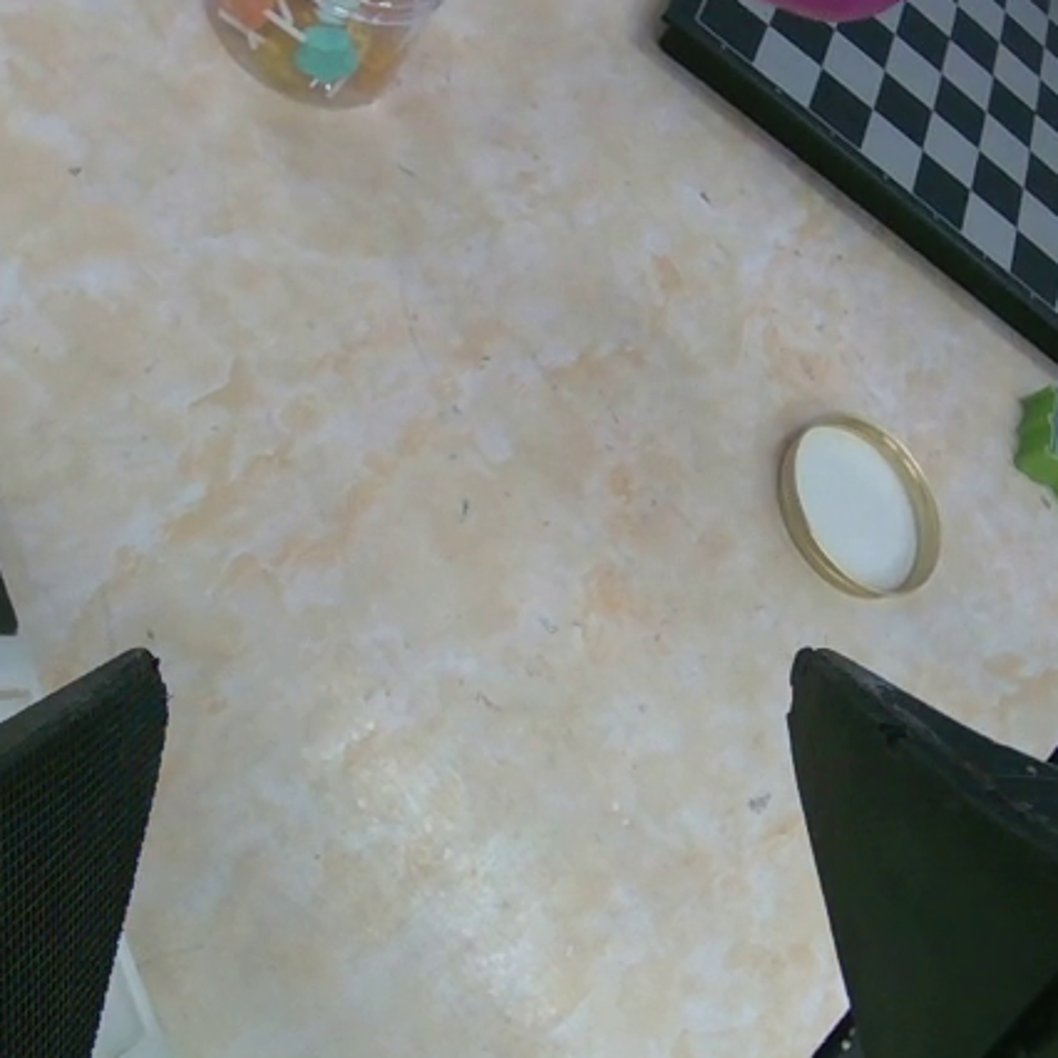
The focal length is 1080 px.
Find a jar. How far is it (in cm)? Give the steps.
Location: (316, 28)
Opposite edges: (214, 24), (420, 24)
Size in pixels = 420 − 214 = 206 px
Physical size ≈ 7.9 cm
Depth = focal length × physical size ÷ size in pixels = 1080 × 7.9 ÷ 206 = 41.4 cm
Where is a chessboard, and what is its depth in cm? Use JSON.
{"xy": [952, 103], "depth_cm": 59.8}
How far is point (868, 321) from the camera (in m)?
0.532
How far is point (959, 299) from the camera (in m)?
0.574
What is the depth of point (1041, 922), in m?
0.083
